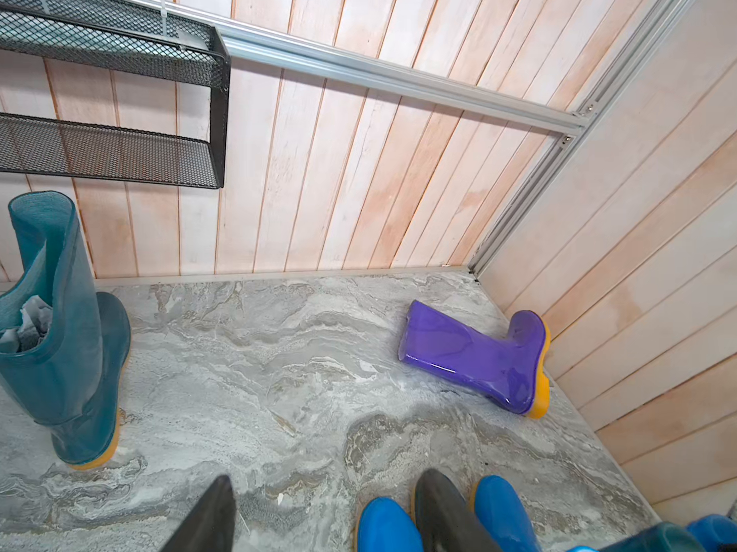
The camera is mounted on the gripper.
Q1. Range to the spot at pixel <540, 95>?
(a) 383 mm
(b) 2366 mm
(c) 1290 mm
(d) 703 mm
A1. (d) 703 mm

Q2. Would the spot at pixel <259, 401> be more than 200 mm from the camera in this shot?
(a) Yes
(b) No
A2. (a) Yes

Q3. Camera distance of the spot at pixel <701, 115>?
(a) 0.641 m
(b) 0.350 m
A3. (a) 0.641 m

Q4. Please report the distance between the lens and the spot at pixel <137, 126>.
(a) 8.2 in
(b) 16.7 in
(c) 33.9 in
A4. (b) 16.7 in

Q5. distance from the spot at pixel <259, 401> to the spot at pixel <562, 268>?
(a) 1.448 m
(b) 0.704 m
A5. (b) 0.704 m

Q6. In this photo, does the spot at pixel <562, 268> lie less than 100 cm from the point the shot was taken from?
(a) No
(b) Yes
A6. (b) Yes

